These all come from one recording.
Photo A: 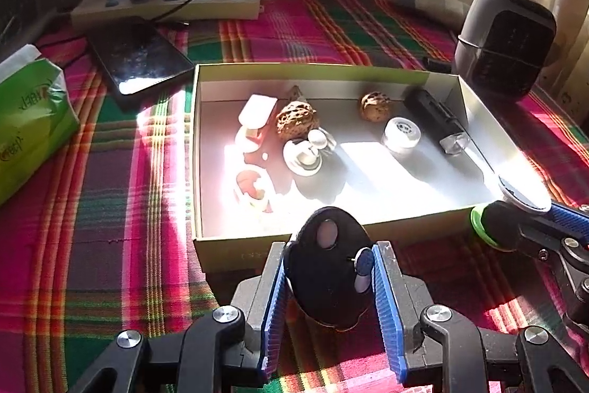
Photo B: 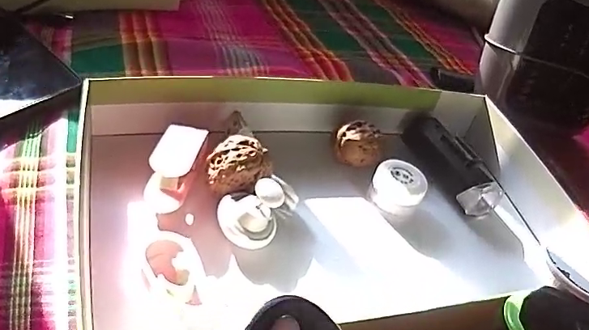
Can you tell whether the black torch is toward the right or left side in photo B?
Right

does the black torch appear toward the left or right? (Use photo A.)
Right

